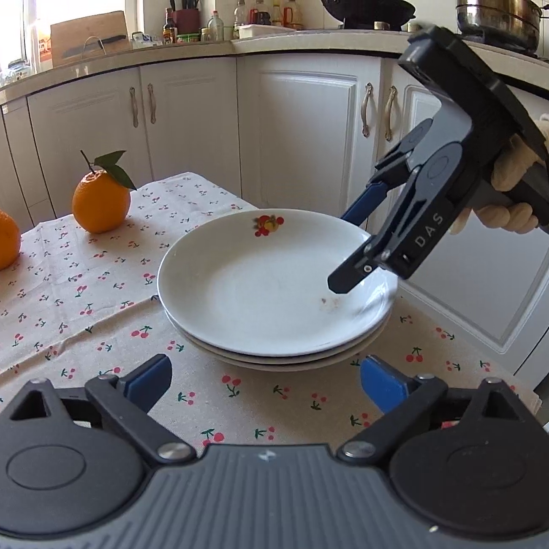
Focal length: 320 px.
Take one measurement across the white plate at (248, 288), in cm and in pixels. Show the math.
Physical size ≈ 17.4 cm
Edges: (157, 282), (396, 282)
Size in pixels = 396 - 157 = 239 px
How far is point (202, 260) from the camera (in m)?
0.275
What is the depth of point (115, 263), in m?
0.321
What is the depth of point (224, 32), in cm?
102.9
